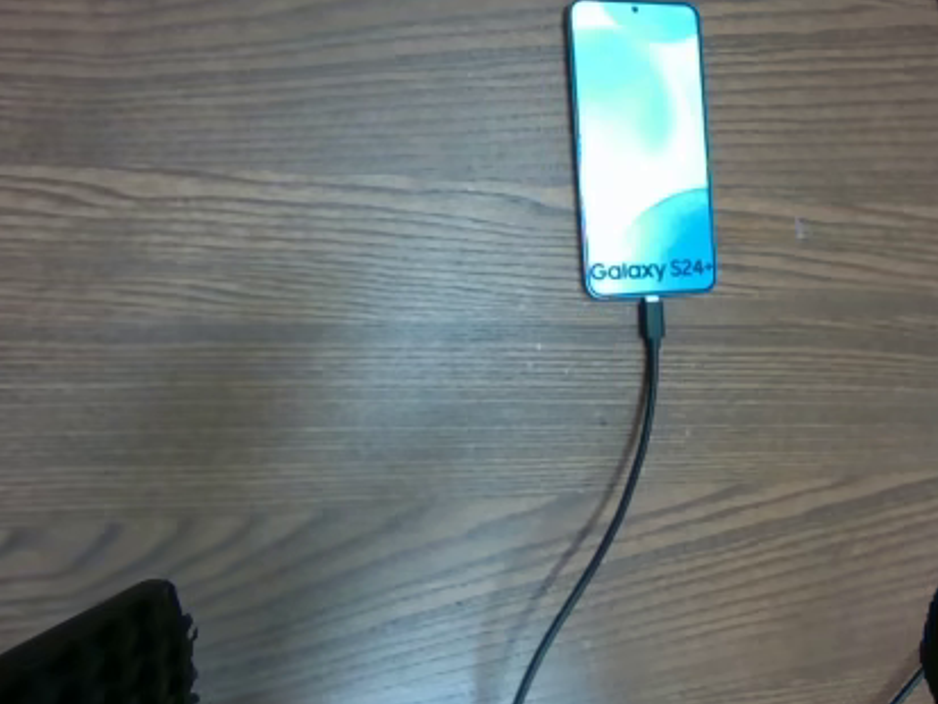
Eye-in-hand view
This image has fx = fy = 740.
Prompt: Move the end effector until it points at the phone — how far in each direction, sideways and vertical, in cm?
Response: 5.2 cm right, 2.1 cm up

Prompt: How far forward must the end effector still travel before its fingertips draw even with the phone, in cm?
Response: About 34.3 cm

